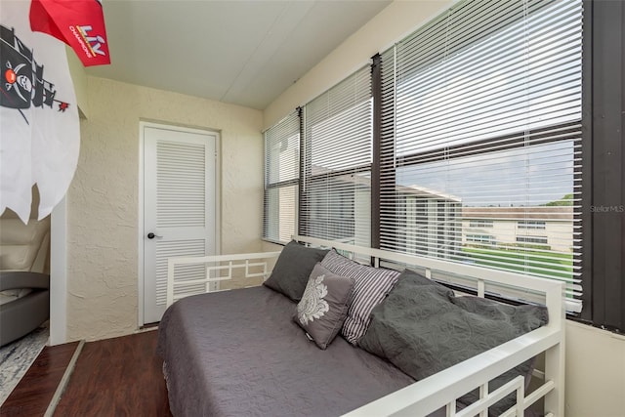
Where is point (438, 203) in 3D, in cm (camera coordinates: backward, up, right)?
(-143, 3, 65)

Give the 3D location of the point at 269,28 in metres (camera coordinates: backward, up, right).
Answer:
(-1.88, 1.22, -0.29)

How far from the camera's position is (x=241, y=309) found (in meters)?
1.75

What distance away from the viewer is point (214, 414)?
0.88 m

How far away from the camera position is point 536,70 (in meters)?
1.06

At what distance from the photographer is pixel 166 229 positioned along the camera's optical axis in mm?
2980

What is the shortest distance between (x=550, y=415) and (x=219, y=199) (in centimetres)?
307

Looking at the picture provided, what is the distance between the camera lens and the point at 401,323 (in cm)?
113

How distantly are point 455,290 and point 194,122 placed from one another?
2883mm

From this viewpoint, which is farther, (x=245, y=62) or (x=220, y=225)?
(x=220, y=225)

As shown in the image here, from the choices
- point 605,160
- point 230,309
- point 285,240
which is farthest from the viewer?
point 285,240

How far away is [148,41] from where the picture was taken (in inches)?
79.4

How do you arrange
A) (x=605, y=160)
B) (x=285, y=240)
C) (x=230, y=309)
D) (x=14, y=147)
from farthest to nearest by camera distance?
(x=285, y=240) → (x=230, y=309) → (x=605, y=160) → (x=14, y=147)

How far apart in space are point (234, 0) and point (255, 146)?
5.98 feet

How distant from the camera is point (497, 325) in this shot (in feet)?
3.15

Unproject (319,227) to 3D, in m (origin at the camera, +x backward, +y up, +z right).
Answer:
(-2.39, -0.16, 0.06)

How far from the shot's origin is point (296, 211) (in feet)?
8.96

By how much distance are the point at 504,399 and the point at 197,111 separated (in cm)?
326

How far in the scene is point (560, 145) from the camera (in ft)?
3.28

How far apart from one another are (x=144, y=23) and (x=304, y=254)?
1879 mm

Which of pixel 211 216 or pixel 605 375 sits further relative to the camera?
pixel 211 216

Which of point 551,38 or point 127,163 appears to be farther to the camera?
point 127,163

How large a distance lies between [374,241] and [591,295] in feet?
3.35
